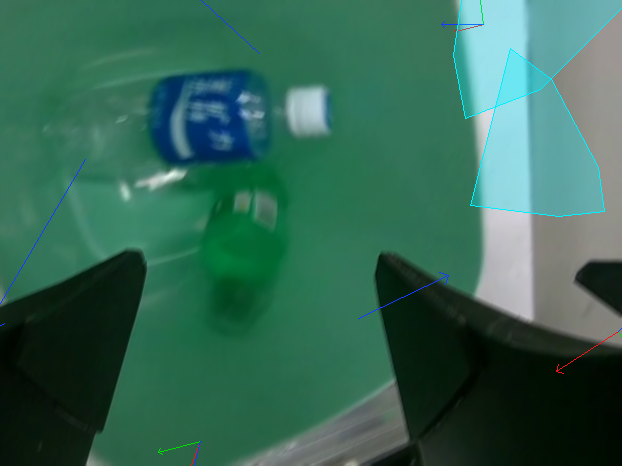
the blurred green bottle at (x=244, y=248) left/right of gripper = Left
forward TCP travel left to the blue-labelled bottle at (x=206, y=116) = 5.3 inches
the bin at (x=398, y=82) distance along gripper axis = 4.5 inches
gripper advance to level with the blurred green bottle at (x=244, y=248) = 3.3 inches
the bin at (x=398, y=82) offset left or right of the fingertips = 2.8 inches to the right
